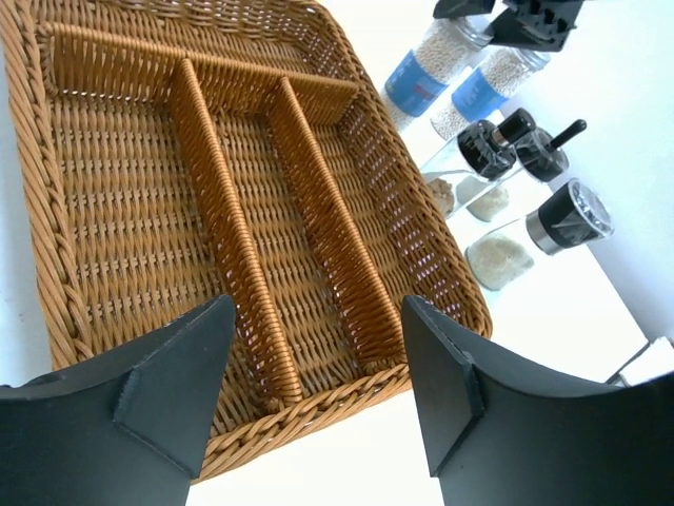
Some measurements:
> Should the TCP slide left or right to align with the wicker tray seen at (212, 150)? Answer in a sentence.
The side of the gripper that the wicker tray is on is the left.
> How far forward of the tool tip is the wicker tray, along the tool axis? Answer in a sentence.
The gripper's remaining advance to be level with the wicker tray is 6 in.
